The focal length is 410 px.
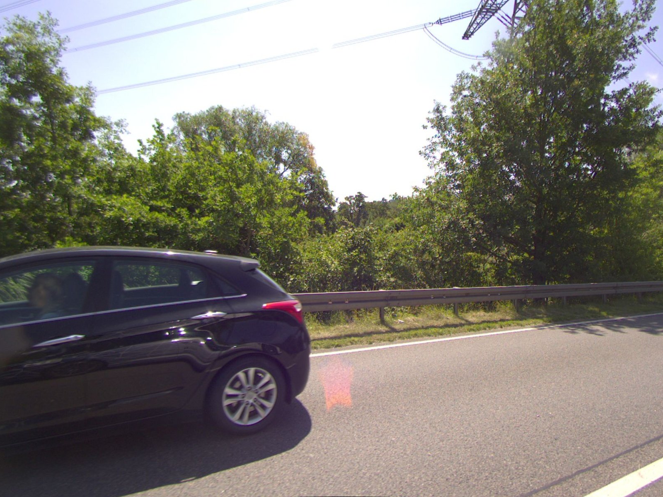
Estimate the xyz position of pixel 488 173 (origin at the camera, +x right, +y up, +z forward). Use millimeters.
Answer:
(5484, 2529, 14105)

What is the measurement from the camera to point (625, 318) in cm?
920

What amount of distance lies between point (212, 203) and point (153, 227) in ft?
5.45

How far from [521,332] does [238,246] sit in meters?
7.97

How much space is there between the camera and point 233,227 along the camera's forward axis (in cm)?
1124

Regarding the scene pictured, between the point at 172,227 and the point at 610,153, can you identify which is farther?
the point at 610,153

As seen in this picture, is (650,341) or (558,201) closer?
(650,341)

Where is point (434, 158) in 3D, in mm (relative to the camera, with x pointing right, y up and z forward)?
(3572, 2999, 14048)

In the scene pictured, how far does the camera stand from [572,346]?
6378 millimetres

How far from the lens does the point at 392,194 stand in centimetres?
1965

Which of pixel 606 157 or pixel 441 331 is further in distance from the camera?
pixel 606 157

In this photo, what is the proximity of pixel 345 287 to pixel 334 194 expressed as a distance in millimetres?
28848

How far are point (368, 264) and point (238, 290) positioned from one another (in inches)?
343

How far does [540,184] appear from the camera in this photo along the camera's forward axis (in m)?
13.4

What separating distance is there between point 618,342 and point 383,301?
202 inches

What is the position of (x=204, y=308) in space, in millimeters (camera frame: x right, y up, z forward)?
(-1082, -491, 3507)

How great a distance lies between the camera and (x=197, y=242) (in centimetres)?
1086

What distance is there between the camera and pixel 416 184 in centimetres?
1843

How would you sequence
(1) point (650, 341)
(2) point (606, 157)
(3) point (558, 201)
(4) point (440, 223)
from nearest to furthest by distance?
(1) point (650, 341), (4) point (440, 223), (3) point (558, 201), (2) point (606, 157)

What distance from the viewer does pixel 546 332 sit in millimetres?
7549

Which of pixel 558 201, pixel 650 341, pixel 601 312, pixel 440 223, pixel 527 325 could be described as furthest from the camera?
pixel 558 201

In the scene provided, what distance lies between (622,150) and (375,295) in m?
15.4

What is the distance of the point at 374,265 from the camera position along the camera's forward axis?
11072 millimetres
